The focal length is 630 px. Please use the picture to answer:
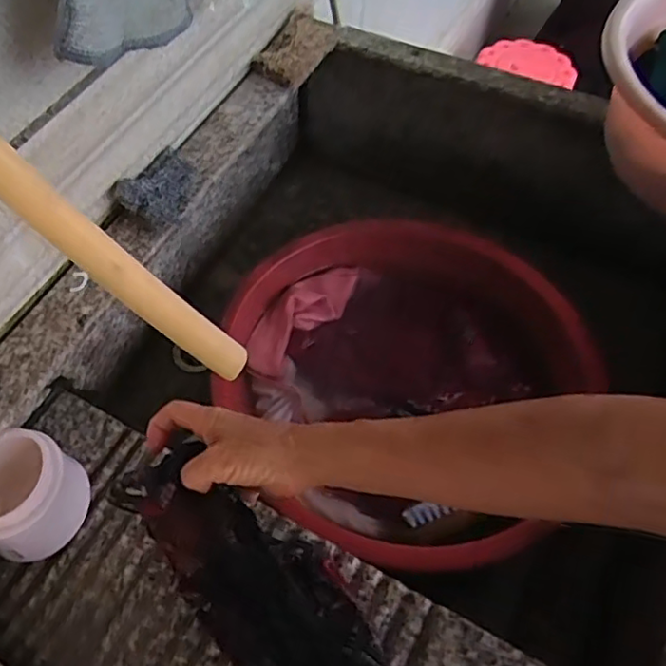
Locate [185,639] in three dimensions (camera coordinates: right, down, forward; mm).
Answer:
(-119, 244, 497)

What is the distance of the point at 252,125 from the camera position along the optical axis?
0.691 metres

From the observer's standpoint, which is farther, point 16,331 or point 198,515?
point 16,331

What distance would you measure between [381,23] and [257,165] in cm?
152.9

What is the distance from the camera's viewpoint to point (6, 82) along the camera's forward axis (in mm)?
428

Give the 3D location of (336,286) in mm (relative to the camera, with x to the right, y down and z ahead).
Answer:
(0, -55, 736)

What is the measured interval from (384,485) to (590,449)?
0.125 meters

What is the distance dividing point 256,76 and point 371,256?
253mm

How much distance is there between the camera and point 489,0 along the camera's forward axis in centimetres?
215.5

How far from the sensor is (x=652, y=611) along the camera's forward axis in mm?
744

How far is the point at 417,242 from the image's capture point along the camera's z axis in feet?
2.425

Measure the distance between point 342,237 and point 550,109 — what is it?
0.864ft

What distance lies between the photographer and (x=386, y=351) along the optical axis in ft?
2.324

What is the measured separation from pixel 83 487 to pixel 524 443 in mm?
383

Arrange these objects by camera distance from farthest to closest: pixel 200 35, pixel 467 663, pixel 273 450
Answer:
pixel 200 35 > pixel 467 663 > pixel 273 450

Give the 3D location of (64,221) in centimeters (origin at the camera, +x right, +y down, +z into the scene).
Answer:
(-12.9, -5.3, 28.2)

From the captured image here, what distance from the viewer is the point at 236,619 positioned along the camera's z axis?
41.9 cm

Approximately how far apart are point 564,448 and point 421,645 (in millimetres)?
203

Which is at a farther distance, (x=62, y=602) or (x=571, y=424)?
(x=62, y=602)

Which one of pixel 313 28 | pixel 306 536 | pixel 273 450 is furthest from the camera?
pixel 313 28

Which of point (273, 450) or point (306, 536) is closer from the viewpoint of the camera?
point (273, 450)

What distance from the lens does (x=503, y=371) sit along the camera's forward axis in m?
0.699

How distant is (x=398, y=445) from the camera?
0.414 m
